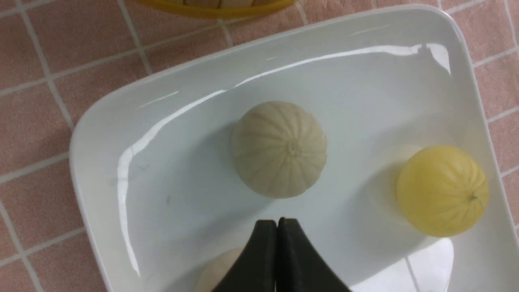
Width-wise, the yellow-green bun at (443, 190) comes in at 51mm.
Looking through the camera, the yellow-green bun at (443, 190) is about 202mm away.
